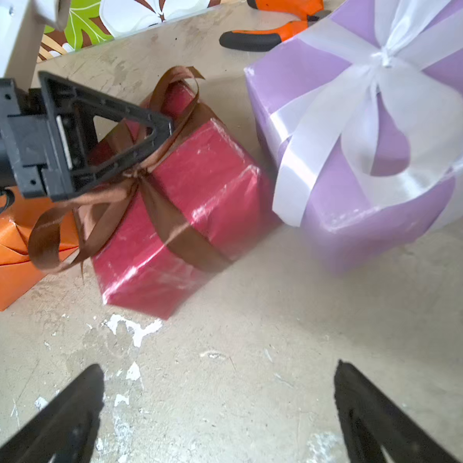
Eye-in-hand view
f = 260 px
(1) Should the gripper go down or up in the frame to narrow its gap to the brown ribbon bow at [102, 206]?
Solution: Up
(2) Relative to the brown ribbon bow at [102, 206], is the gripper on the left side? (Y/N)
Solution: N
